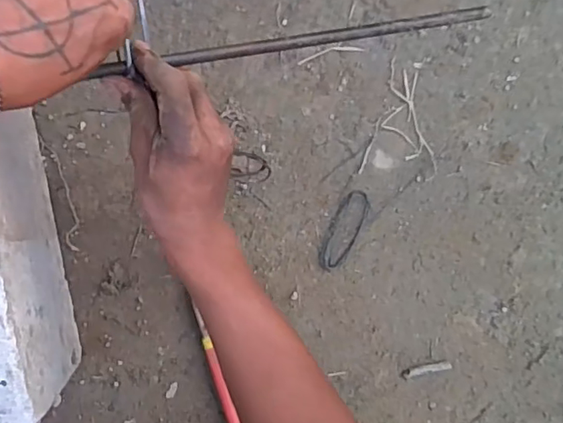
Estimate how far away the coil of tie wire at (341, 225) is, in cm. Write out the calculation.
Endpoints: (363, 191), (323, 270)
Real size ≈ 9.3 cm
Size in pixels = √((363 − 323)² + (270 − 191)²) = 89 px
Focal length ≈ 530 px
Distance = focal length × real size ÷ size in pixels = 530 × 9.3 ÷ 89 = 55.4 cm
